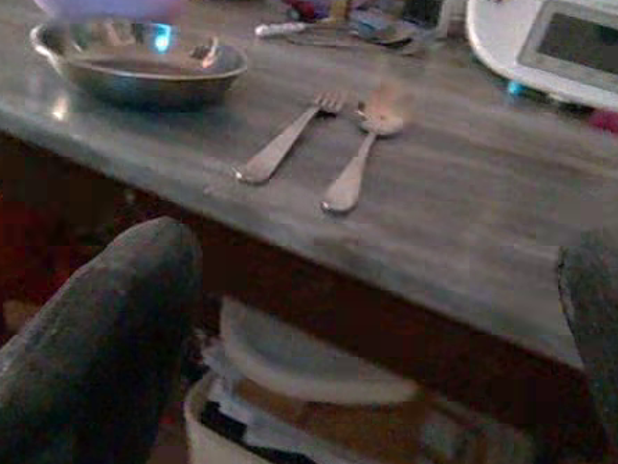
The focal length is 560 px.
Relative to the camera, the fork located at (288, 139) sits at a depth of 0.35 meters.
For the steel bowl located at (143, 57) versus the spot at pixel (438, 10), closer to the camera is the steel bowl located at (143, 57).
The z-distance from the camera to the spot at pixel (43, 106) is 0.34 meters.
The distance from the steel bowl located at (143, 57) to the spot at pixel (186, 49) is 0.03 meters.
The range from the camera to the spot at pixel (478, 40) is 0.58 meters.
